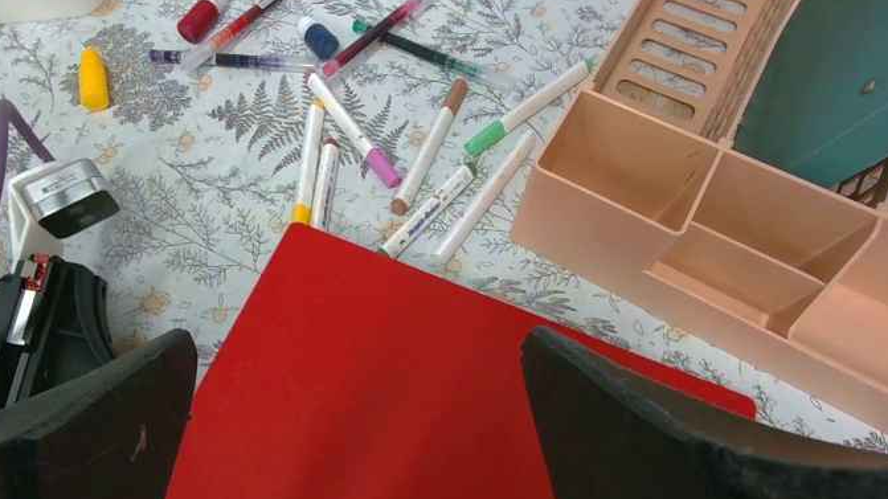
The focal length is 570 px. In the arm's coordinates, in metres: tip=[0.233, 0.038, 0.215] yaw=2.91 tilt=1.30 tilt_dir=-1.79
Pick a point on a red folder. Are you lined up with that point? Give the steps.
Red folder: at (361, 471)
Where the gripper would land if lowered straight down: (388, 442)
Offset right in the picture: about -0.014 m
Offset up in the picture: about -0.016 m
Picture right, in the arm's axes = (cos(yaw), sin(yaw)) = (cos(2.91), sin(2.91)) = (-0.973, 0.230)
Picture up, in the arm's axes = (-sin(yaw), cos(yaw)) = (-0.230, -0.973)
Move = offset right * picture right + offset up * picture up = -0.014 * (-0.973, 0.230) + (-0.016) * (-0.230, -0.973) = (0.017, 0.012) m
New position = tip + move = (0.233, 0.038) + (0.017, 0.012) = (0.250, 0.050) m
Length of the move = sqrt(0.017^2 + 0.012^2) = 0.021 m
Lined up (within 0.02 m)? 0.021 >= 0.02, so no
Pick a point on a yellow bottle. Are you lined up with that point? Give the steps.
Yellow bottle: at (93, 70)
Where the gripper would land if lowered straight down: (388, 442)
Offset right in the picture: about -0.229 m
Offset up in the picture: about 0.292 m
Picture right, in the arm's axes = (cos(yaw), sin(yaw)) = (cos(2.91), sin(2.91)) = (-0.973, 0.230)
Picture up, in the arm's axes = (-sin(yaw), cos(yaw)) = (-0.230, -0.973)
Move = offset right * picture right + offset up * picture up = -0.229 * (-0.973, 0.230) + 0.292 * (-0.230, -0.973) = (0.156, -0.337) m
New position = tip + move = (0.233, 0.038) + (0.156, -0.337) = (0.389, -0.299) m
Length of the move = sqrt(0.156^2 + (-0.337)^2) = 0.371 m
Lined up (within 0.02 m)? 0.371 >= 0.02, so no
